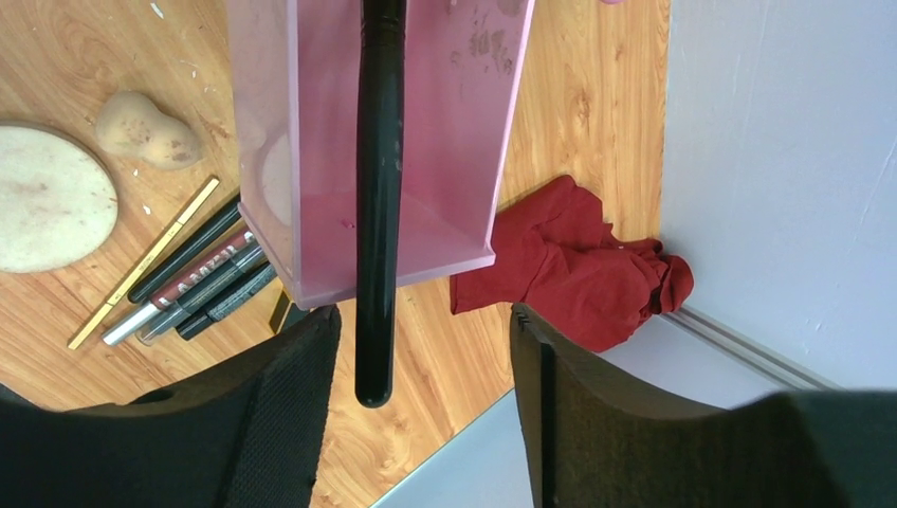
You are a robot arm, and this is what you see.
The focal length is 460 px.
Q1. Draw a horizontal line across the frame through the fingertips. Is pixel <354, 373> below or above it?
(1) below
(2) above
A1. (1) below

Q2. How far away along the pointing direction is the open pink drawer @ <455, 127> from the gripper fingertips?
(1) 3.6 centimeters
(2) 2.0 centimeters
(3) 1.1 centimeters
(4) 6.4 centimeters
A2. (4) 6.4 centimeters

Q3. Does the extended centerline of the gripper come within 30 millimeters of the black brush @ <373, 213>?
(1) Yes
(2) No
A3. (2) No

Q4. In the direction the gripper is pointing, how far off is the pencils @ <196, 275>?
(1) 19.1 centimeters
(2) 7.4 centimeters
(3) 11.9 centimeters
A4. (3) 11.9 centimeters

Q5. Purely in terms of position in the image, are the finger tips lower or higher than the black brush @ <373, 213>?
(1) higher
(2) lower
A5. (2) lower

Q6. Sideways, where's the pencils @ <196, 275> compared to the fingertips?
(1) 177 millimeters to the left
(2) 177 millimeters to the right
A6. (1) 177 millimeters to the left

